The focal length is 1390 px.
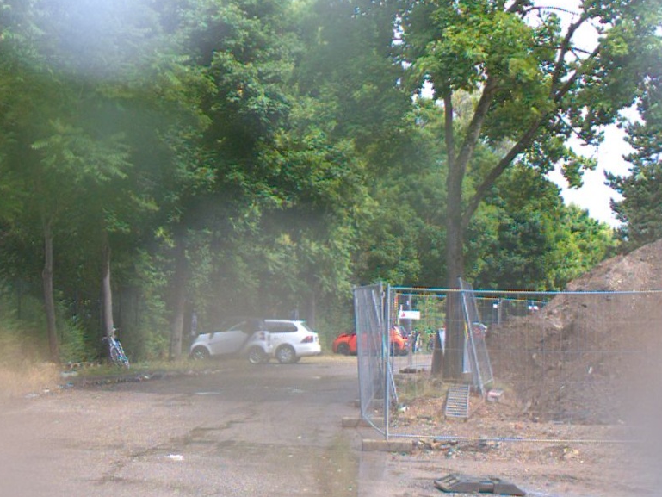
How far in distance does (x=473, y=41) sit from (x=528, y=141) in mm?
2568

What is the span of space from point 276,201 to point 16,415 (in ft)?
51.7

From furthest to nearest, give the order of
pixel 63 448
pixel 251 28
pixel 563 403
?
pixel 251 28, pixel 563 403, pixel 63 448

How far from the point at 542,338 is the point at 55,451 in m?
15.7

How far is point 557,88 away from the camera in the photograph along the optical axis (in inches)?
967

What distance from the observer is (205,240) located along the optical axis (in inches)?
1645

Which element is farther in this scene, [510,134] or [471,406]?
[510,134]

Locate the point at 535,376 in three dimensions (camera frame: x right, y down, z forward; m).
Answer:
(4.16, 2.50, 28.65)

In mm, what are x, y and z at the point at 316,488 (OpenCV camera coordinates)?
(-149, 2329, 14067)

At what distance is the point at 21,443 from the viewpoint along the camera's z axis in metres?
18.1

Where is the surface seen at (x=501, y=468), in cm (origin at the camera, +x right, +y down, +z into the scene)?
(196, 242, 1614)

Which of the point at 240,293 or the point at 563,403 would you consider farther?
the point at 240,293

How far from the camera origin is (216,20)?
3499 cm

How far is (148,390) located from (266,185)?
9811mm

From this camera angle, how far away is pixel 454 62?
24169 millimetres

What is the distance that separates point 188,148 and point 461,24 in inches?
467

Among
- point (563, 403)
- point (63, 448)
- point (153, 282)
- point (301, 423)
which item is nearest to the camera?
point (63, 448)

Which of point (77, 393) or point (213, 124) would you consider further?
point (213, 124)

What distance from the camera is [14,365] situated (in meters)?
29.0

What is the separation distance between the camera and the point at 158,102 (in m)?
29.1

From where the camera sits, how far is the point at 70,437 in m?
19.0

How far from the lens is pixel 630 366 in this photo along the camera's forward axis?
24.2 meters

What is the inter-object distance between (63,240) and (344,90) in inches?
448
